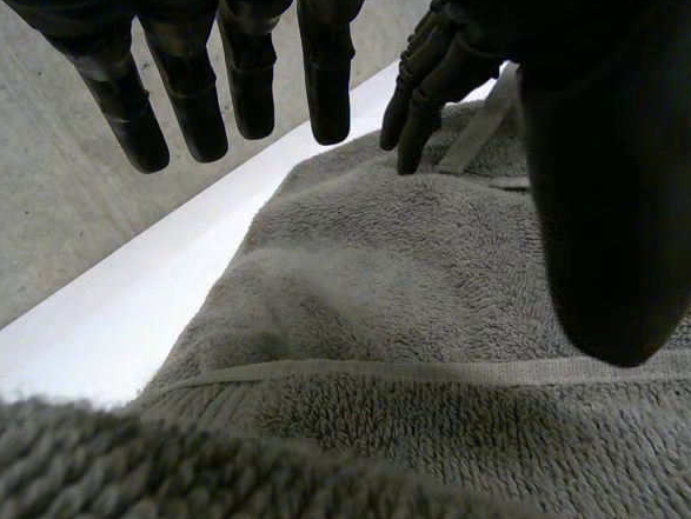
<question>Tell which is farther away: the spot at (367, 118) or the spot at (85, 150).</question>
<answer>That's the spot at (367, 118).</answer>
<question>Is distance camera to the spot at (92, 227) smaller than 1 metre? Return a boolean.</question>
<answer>True</answer>
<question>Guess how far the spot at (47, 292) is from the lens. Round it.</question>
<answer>0.51 metres from the camera.</answer>
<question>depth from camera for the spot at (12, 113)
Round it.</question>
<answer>It's 0.48 metres away.</answer>
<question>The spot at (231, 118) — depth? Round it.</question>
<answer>Maybe 0.66 metres.</answer>
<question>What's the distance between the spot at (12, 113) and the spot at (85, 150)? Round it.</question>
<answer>That's roughly 0.08 metres.</answer>
